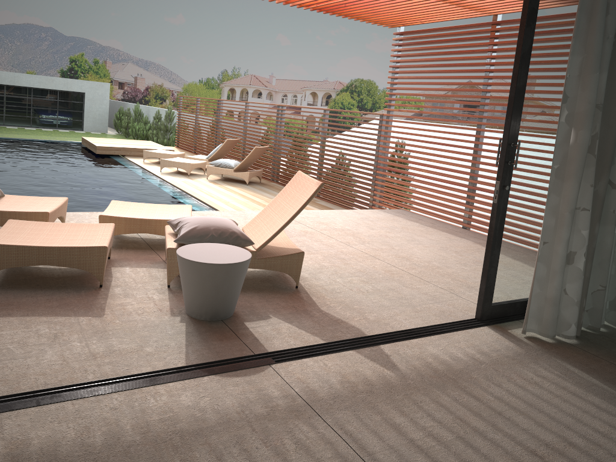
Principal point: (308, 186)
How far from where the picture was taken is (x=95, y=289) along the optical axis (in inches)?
143

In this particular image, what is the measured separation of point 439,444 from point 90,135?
28.1 m

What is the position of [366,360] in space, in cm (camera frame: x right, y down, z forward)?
(32, 96, 294)

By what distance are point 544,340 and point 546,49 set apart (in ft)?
6.38

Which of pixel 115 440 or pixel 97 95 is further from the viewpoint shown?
pixel 97 95

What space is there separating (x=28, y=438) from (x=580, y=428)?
237 centimetres

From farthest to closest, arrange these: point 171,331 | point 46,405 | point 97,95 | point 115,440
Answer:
point 97,95 > point 171,331 > point 46,405 > point 115,440

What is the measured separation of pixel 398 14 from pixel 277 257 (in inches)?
185

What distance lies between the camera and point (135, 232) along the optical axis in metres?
4.60

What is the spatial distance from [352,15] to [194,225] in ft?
16.1

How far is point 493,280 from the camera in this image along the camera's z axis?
3706 millimetres

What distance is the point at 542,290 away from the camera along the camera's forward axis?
350 centimetres

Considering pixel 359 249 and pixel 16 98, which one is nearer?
pixel 359 249

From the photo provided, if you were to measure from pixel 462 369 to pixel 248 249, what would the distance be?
1723mm

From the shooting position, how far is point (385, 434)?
2.26m

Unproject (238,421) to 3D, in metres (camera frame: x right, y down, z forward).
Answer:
(-0.29, 0.99, 2.24)

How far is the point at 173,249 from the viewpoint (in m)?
3.75

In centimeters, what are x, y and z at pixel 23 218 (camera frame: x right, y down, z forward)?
(-235, 27, 440)

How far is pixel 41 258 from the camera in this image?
11.6 feet

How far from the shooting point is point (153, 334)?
3034 millimetres

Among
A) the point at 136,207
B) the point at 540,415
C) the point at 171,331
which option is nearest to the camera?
the point at 540,415

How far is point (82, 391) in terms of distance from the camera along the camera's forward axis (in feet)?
7.68

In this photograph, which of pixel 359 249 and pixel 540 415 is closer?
pixel 540 415
